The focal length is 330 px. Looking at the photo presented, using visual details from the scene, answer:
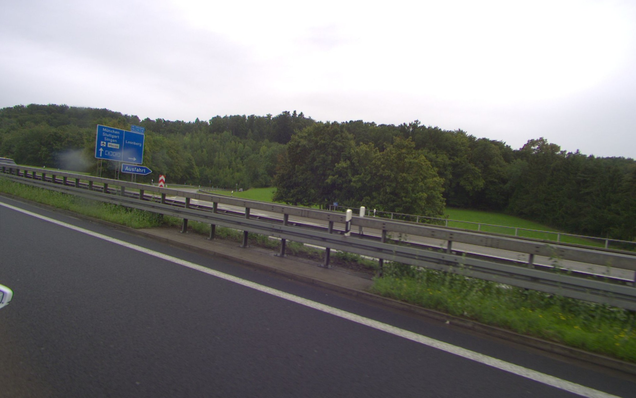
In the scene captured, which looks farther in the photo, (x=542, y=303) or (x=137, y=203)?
(x=137, y=203)

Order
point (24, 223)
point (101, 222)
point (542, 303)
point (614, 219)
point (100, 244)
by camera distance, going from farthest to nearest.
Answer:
point (614, 219) > point (101, 222) > point (24, 223) > point (100, 244) > point (542, 303)

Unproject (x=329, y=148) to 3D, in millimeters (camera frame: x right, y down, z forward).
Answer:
(944, -5531, 31506)

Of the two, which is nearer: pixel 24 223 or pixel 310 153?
pixel 24 223

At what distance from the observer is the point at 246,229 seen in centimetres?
853

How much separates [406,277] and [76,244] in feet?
23.2

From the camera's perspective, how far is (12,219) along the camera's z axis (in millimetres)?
9443

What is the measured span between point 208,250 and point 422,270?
5223 millimetres

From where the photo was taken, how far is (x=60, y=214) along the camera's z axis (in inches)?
507

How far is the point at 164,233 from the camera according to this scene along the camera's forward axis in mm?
10029

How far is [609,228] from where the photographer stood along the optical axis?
6994 centimetres

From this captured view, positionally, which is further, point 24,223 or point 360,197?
point 360,197

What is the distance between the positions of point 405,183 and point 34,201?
23.8 m

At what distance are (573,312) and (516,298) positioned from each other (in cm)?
76

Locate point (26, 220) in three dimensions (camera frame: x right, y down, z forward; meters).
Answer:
(-8.60, 0.35, 9.61)

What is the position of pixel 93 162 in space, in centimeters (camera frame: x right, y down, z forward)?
(-4066, -781, 5879)

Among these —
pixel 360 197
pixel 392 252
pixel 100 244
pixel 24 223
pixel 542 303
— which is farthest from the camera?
pixel 360 197

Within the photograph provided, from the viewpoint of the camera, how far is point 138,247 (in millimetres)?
7858

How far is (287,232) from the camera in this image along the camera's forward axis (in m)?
7.87

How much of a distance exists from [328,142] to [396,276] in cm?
2581

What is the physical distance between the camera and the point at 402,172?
29186mm

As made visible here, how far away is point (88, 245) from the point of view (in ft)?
24.0

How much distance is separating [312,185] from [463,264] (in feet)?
101
